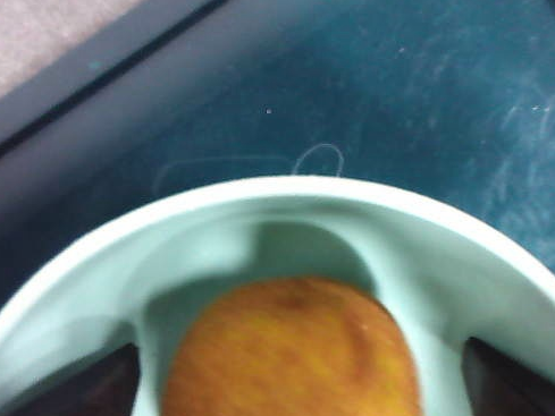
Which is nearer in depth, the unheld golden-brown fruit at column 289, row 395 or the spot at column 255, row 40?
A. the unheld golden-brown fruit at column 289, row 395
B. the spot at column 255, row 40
A
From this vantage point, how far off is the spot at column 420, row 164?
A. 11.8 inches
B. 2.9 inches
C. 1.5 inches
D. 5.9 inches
D
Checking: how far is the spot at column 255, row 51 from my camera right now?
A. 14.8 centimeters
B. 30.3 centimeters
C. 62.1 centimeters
A
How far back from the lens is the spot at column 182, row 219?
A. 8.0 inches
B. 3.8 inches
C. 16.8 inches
B
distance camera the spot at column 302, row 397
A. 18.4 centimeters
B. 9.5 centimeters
B
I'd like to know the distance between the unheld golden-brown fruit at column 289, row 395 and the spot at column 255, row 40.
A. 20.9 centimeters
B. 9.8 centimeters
B
